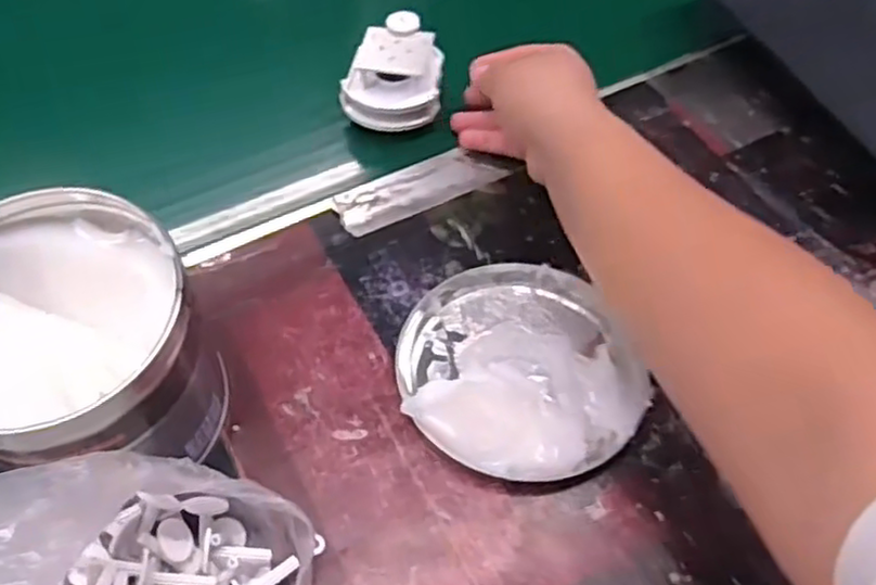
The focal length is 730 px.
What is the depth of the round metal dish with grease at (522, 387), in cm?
39.1
